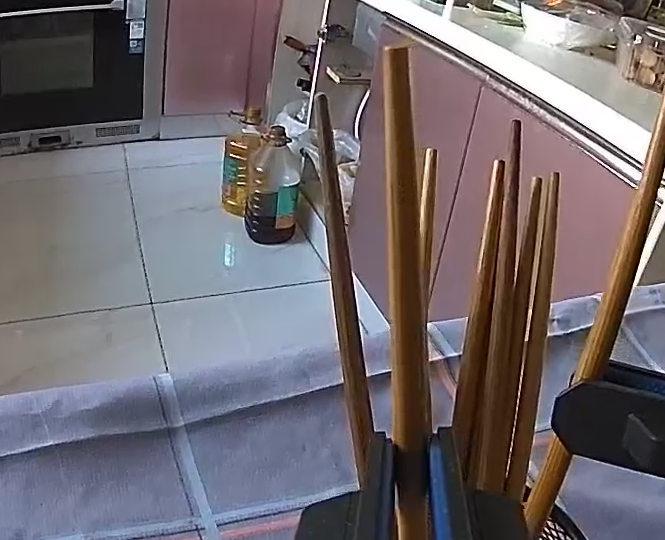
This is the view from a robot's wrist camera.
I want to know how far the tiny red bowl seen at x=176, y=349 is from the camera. I can't see the tiny red bowl here.
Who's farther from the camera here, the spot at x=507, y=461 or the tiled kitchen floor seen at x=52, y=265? The tiled kitchen floor seen at x=52, y=265, by depth.
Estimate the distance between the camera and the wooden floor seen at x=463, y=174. I don't see the wooden floor anywhere in the frame.
